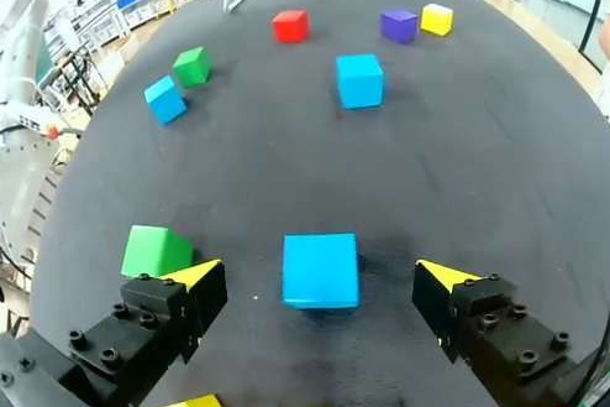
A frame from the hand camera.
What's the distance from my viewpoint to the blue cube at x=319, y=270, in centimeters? 10.1
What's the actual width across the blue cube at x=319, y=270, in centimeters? 3.1
